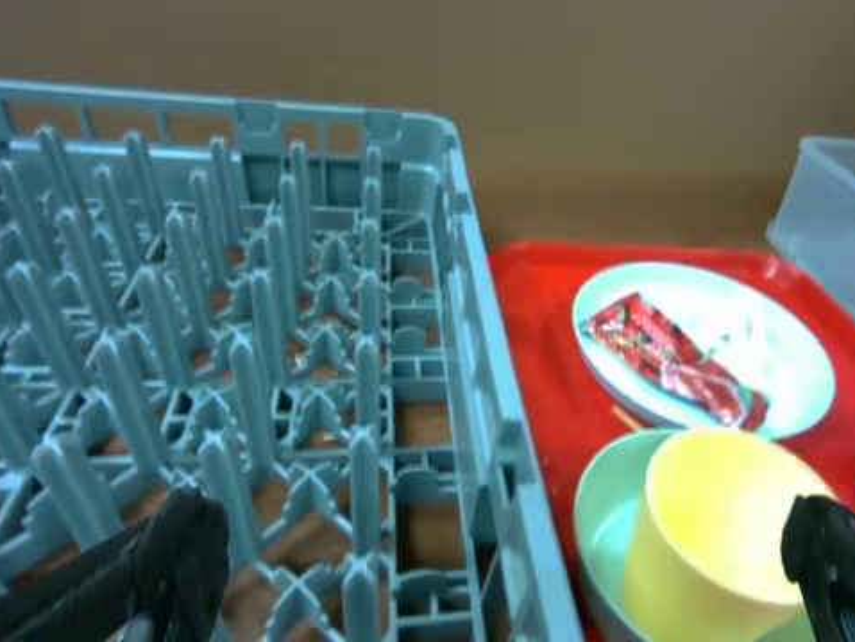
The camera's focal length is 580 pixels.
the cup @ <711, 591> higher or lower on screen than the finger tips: Lower.
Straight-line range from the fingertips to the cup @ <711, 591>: 6 in.
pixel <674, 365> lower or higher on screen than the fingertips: Higher.
